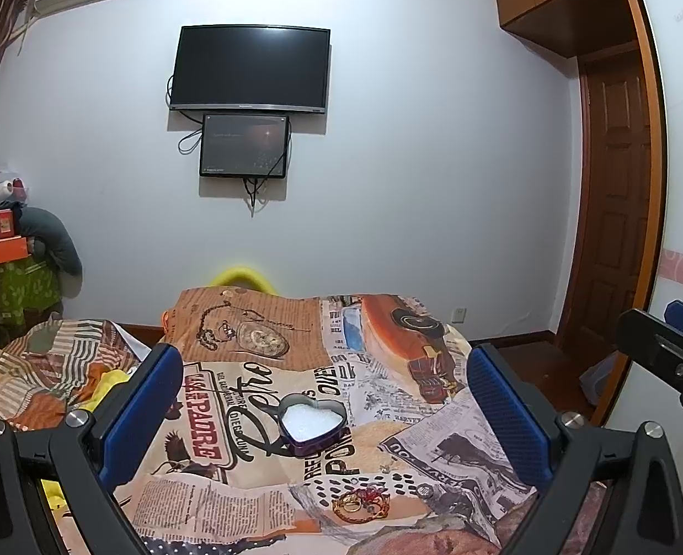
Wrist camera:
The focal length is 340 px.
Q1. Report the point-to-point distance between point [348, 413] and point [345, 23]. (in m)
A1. Roughly 1.70 metres in a straight line.

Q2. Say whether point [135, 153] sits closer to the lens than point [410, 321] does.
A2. nope

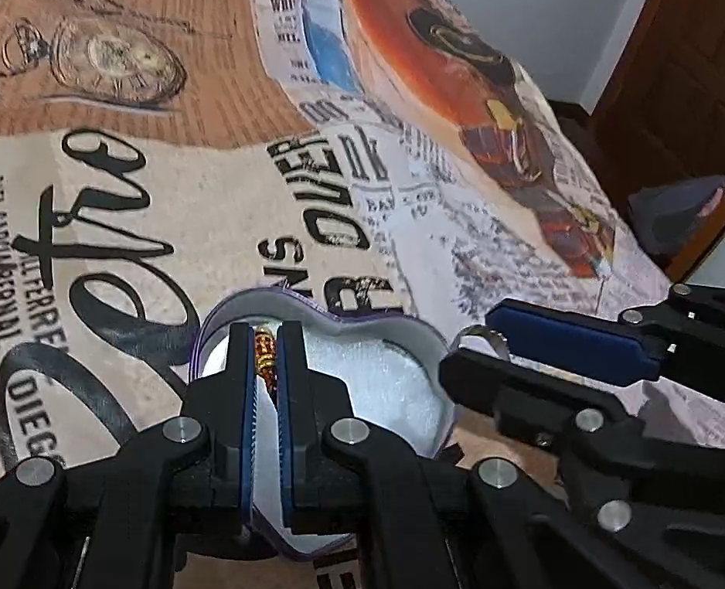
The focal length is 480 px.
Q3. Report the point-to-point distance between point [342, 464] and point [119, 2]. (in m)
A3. Roughly 0.53 metres in a straight line.

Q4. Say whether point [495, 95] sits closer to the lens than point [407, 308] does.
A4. nope

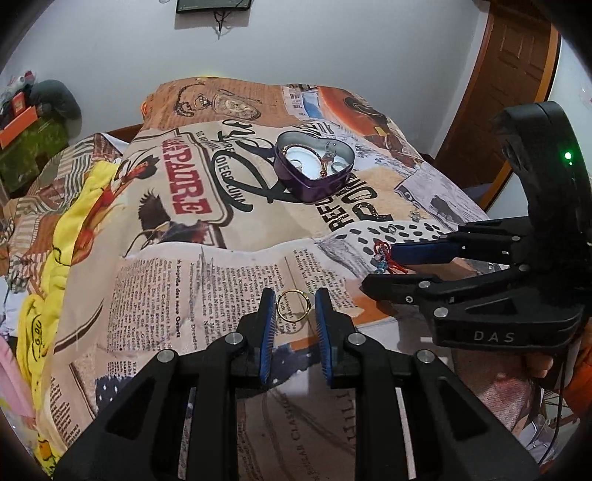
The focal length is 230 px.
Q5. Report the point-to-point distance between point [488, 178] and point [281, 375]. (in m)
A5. Roughly 2.15 metres in a straight line.

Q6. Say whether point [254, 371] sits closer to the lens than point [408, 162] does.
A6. yep

